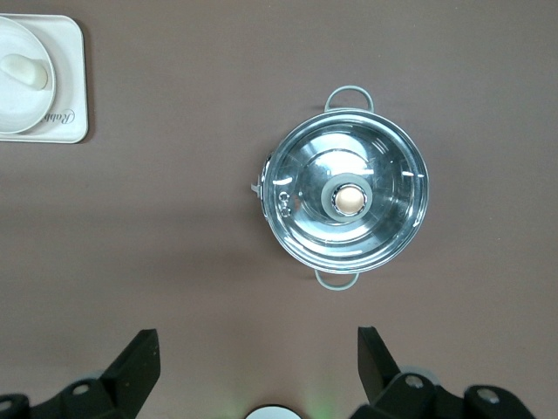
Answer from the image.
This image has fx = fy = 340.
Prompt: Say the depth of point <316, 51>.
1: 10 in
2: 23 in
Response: 2: 23 in

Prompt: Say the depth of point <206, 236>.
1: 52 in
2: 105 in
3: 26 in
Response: 3: 26 in

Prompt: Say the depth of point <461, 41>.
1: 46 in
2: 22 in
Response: 2: 22 in

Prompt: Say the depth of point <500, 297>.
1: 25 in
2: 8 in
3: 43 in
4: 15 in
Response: 1: 25 in

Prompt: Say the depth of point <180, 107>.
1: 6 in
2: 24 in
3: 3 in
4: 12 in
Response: 2: 24 in

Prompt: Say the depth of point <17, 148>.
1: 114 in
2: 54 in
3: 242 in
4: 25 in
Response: 4: 25 in

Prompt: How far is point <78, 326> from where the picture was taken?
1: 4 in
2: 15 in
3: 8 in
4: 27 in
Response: 4: 27 in

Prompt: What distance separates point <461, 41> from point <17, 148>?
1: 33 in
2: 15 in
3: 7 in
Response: 1: 33 in

